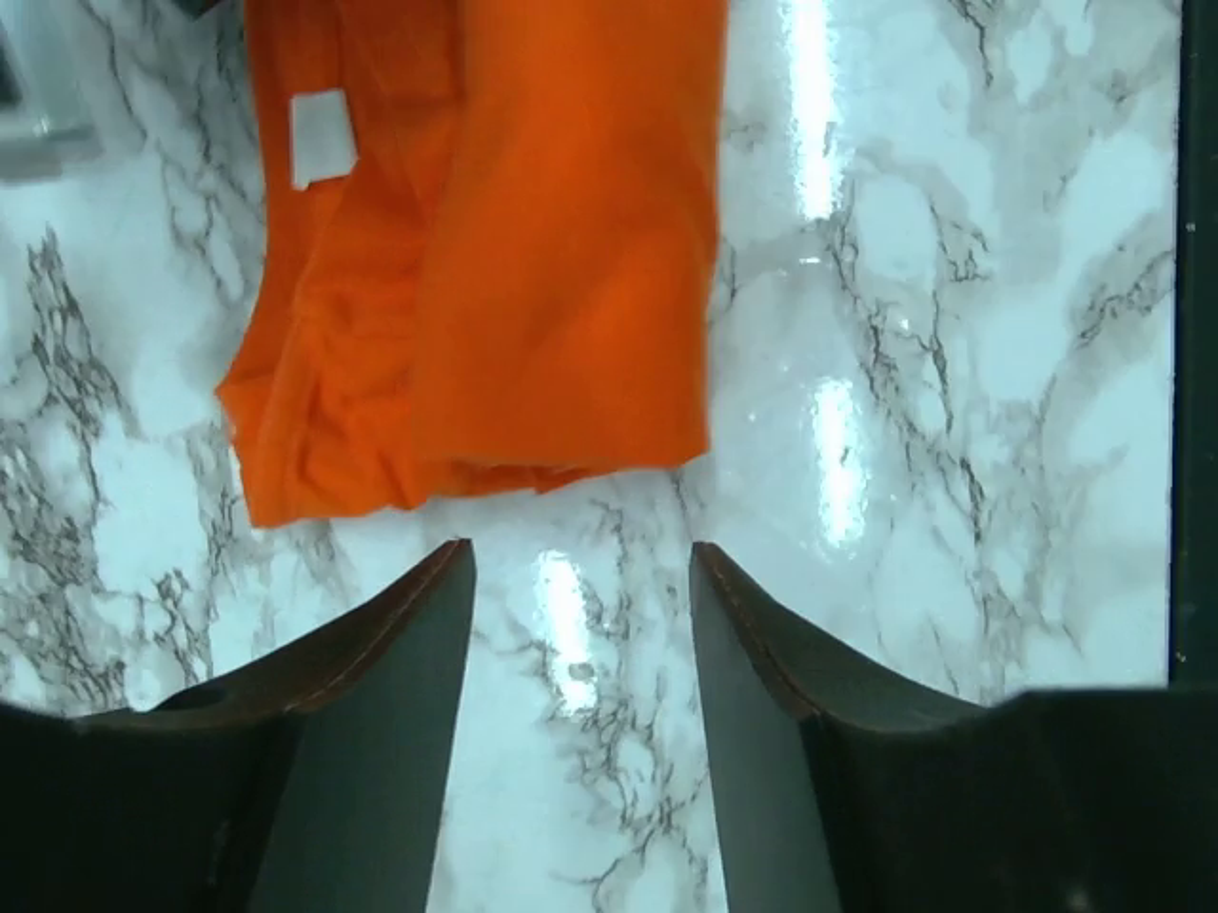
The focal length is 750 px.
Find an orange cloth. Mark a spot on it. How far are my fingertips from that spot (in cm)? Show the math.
Where the fingertips would meet: at (582, 559), depth ≈ 14.9 cm
Orange cloth: at (484, 189), depth ≈ 20.5 cm
Ahead = object depth - fingertip depth = 20.5 - 14.9 = 5.6 cm
Right of the fingertips ≈ -3.0 cm
Down from the fingertips ≈ -9.5 cm
Distance = sqrt(ahead^2 + right^2 + down^2) = sqrt(5.6^2 + (-3.0)^2 + (-9.5)^2) = 11.4 cm
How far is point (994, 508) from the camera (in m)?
0.26
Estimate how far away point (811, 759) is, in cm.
6.2
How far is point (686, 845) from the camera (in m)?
0.28
